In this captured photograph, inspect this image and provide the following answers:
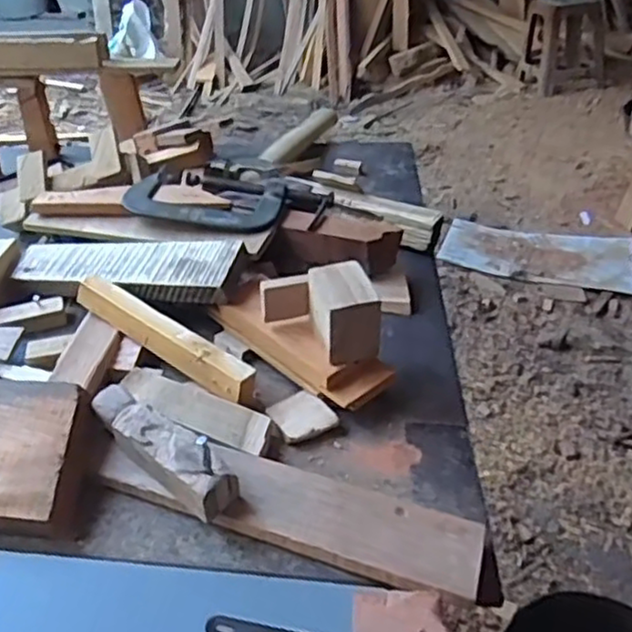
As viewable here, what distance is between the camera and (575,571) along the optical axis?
1297 mm

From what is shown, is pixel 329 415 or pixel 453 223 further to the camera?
pixel 453 223

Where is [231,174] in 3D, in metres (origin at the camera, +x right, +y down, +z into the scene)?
(-0.095, -0.159, 0.757)

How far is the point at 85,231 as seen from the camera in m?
0.647

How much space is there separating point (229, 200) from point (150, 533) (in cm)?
32.3

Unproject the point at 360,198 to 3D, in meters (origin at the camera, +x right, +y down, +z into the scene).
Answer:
(0.043, -0.120, 0.697)

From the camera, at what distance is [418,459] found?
1.573 feet

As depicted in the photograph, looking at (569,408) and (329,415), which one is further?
(569,408)

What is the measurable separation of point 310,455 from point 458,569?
120 millimetres

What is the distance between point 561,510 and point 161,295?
1046 millimetres

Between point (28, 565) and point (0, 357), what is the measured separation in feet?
0.650

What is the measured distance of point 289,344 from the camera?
1.680ft

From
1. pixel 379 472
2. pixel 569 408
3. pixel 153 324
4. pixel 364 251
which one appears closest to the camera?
pixel 379 472

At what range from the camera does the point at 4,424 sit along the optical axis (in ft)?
1.448

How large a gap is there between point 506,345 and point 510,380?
0.448 ft

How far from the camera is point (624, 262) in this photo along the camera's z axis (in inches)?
84.29

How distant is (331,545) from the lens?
0.411 metres

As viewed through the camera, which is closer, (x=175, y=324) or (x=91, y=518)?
(x=91, y=518)

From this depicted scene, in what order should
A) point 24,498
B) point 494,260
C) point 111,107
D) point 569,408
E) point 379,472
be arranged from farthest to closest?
point 494,260
point 569,408
point 111,107
point 379,472
point 24,498

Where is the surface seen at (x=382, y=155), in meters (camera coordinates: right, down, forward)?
(0.080, -0.202, 0.860)

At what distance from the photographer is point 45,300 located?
59.5cm

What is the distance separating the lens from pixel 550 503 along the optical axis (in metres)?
1.392

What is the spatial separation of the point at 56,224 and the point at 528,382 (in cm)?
129.6
